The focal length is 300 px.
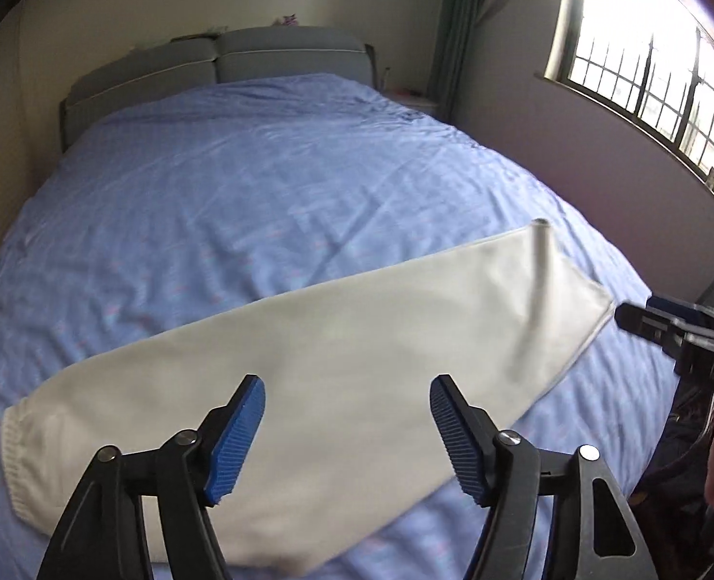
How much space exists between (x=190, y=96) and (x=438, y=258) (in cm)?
132.1

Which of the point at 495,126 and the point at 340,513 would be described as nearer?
the point at 340,513

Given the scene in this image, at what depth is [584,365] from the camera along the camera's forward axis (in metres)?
0.341

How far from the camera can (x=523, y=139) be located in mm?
1460

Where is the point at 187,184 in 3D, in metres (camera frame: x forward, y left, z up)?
(0.511, 0.345, 0.221)

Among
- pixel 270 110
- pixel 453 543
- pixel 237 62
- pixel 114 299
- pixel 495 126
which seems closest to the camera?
pixel 453 543

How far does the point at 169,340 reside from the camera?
0.905 ft

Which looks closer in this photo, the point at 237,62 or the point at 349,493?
the point at 349,493

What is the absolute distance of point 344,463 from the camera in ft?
0.780

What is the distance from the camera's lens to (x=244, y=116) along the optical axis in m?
0.880

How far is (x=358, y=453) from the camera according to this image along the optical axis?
0.247 metres

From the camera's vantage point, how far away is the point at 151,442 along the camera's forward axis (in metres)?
0.206

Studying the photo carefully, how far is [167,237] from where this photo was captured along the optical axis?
0.400m

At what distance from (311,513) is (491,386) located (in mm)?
240

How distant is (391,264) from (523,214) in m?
0.405

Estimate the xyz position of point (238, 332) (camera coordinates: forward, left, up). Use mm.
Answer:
(305, 130, -46)

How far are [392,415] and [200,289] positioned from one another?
27.5cm

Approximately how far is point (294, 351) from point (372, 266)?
0.165m

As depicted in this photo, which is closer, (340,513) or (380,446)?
(340,513)

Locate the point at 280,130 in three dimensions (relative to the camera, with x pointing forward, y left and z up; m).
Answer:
(0.758, 0.217, 0.468)

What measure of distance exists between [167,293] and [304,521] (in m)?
0.316

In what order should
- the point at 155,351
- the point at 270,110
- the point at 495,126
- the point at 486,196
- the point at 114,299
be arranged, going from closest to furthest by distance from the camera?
the point at 155,351
the point at 114,299
the point at 486,196
the point at 270,110
the point at 495,126

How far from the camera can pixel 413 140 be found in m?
0.822
